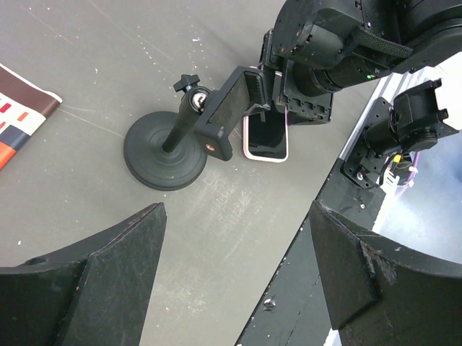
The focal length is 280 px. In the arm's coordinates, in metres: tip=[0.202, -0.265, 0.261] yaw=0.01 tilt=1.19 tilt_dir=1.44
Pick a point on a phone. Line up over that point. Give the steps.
Phone: pixel (265, 138)
Where the gripper would land: (177, 239)
Offset right in the image ≈ 0.123 m
Offset up in the image ≈ 0.154 m
Image right, in the arm's axes = (cos(yaw), sin(yaw)) = (cos(0.01), sin(0.01)) = (1.000, 0.010)
Image up, in the arm's axes = (-sin(yaw), cos(yaw)) = (-0.010, 1.000)
Move = offset right × image right + offset up × image up = 0.123 × (1.000, 0.010) + 0.154 × (-0.010, 1.000) = (0.121, 0.155) m
Target = tip + move = (0.202, -0.265) + (0.121, 0.155) = (0.323, -0.110) m
Distance to move = √(0.121² + 0.155²) = 0.197 m
Already lined up (within 0.02 m)? 0.197 ≥ 0.02, so no
